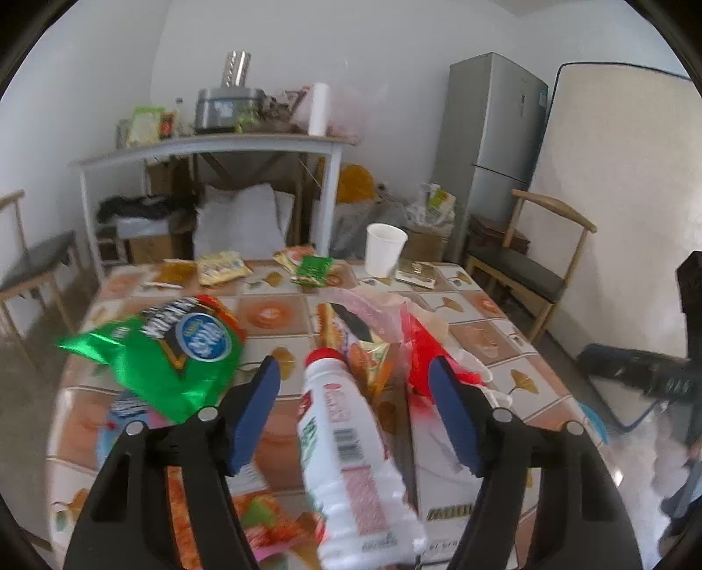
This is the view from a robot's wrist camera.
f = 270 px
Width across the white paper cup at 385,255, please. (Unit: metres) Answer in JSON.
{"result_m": 0.065}
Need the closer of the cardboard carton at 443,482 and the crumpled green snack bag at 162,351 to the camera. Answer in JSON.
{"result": "cardboard carton"}
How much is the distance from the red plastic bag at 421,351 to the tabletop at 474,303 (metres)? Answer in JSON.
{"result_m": 0.318}
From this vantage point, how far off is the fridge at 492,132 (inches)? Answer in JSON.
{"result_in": 52.8}
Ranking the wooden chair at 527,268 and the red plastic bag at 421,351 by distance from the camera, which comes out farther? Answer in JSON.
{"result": "wooden chair"}
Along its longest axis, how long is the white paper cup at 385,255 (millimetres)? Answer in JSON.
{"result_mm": 104}
